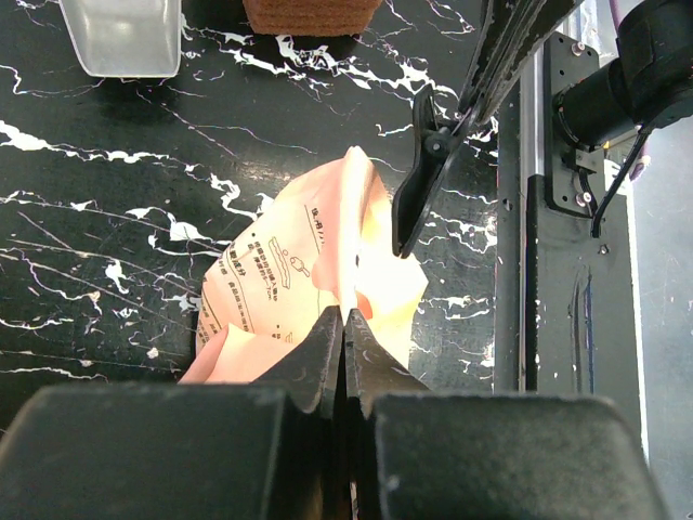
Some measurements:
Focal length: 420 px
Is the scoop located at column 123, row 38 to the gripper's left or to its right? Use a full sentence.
For alignment with the scoop located at column 123, row 38, the direction of travel is left.

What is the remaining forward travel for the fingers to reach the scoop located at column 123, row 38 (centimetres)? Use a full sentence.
The forward distance from the fingertips along the tool axis to the scoop located at column 123, row 38 is 21.5 cm.

